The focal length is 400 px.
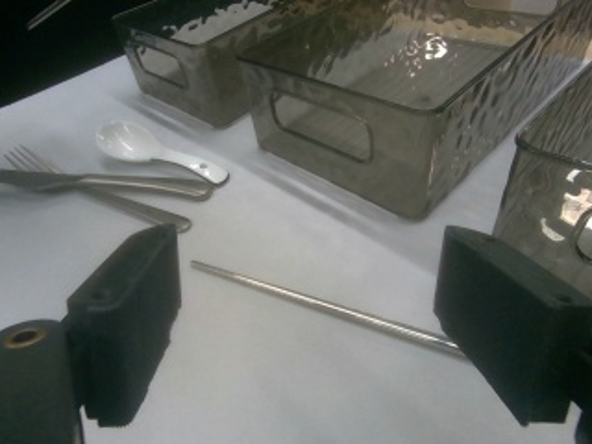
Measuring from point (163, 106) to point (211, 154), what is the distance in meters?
0.112

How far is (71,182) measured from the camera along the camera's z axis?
313 mm

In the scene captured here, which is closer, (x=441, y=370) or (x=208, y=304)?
(x=441, y=370)

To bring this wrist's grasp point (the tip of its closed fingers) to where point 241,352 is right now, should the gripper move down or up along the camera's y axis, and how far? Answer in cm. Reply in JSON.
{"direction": "down", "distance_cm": 5.9}

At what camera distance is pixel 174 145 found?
34.8cm

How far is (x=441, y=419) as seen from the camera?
0.171 metres

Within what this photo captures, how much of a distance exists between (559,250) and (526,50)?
13.2cm

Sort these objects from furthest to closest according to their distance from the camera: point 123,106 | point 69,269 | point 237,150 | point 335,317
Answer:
1. point 123,106
2. point 237,150
3. point 69,269
4. point 335,317

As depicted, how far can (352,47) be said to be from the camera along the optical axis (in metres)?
0.361

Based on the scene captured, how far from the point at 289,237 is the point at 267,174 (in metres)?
0.069

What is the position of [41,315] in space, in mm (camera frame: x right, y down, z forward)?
(-152, 56, 230)

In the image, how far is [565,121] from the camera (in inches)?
8.54

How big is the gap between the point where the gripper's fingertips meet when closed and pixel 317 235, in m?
0.140

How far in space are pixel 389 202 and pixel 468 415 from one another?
0.125 metres

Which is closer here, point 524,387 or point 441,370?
point 524,387

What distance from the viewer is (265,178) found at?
29.9cm

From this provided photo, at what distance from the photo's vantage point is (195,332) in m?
0.212

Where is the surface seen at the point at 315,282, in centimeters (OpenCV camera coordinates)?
(1.1, 3.4, 22.7)

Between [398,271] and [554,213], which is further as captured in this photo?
[398,271]

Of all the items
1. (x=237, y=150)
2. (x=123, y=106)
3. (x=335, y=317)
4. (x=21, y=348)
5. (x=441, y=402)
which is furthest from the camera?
(x=123, y=106)

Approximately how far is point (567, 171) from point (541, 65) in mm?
162

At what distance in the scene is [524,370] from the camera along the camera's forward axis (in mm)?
75

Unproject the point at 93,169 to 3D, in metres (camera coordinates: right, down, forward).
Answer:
(-0.175, -0.046, 0.336)

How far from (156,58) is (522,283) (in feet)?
1.205

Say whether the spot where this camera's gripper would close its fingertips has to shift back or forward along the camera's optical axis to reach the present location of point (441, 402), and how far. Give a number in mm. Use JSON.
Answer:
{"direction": "forward", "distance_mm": 63}

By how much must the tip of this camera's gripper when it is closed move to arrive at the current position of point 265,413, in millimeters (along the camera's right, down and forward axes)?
(-16, 79, 66)

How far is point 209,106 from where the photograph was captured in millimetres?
343
